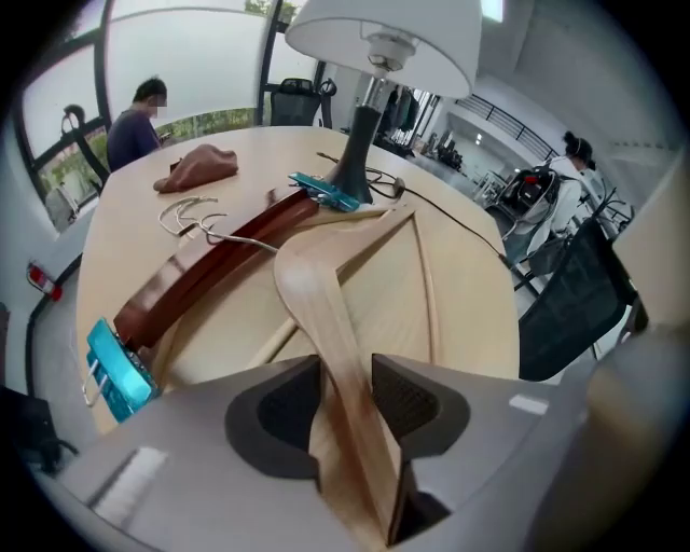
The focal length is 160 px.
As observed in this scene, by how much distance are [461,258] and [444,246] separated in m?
0.037

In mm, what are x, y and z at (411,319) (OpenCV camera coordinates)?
(62, 42, 143)

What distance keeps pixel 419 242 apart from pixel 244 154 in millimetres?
405

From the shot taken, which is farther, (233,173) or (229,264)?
(233,173)

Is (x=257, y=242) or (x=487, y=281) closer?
(x=257, y=242)

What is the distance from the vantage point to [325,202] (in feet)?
0.601

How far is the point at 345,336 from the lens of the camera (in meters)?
0.106

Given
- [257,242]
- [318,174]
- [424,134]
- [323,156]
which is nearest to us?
[257,242]

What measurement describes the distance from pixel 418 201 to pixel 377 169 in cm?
15.3

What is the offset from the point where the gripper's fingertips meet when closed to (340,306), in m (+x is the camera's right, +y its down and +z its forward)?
(-0.011, -0.031, 0.004)

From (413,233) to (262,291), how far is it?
22.0 cm

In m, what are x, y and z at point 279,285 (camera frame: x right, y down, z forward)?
(-0.045, 0.007, 0.109)

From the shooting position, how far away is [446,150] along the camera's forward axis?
4655 millimetres

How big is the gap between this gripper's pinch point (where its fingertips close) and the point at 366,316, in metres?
0.032

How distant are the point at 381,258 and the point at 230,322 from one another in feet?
0.514

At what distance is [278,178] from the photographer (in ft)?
0.766

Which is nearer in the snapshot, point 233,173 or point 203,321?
point 203,321

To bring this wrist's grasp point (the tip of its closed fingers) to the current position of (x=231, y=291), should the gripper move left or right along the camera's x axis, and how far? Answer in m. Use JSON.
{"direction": "left", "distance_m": 0.098}

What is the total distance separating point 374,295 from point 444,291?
0.319ft

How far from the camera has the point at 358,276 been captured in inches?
6.18

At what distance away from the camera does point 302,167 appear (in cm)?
28.0

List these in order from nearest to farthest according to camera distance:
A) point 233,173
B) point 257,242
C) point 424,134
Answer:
point 257,242, point 233,173, point 424,134

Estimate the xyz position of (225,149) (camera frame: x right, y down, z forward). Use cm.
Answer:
(-29.5, -31.3, 28.8)

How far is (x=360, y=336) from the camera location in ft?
0.400

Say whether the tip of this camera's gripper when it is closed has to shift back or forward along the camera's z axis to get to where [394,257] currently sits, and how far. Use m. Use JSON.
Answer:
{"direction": "forward", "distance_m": 0.078}

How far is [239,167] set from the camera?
0.237 meters

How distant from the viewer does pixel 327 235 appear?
14.9cm
